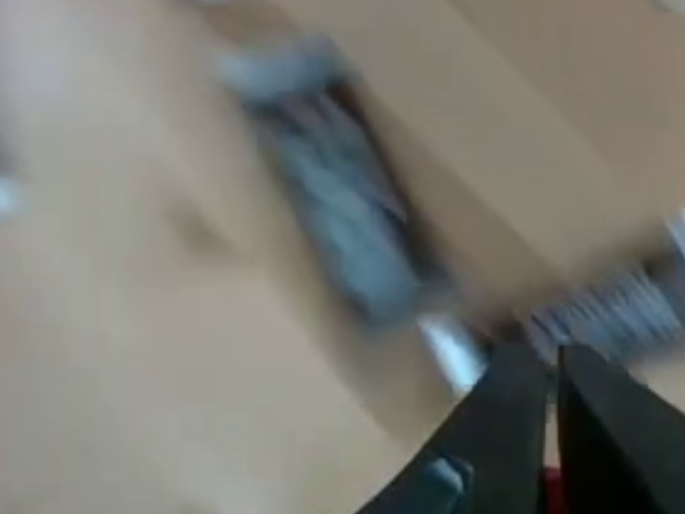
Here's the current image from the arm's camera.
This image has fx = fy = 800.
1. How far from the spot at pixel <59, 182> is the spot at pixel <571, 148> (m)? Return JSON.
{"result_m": 0.139}
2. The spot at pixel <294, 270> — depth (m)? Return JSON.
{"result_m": 0.215}
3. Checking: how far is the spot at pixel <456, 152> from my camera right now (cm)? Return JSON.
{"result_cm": 21.4}
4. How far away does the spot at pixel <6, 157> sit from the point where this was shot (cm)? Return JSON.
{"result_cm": 23.5}
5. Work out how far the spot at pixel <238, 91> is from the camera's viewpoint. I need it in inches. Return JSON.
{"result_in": 9.0}
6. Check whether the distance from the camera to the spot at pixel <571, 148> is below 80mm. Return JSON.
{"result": false}
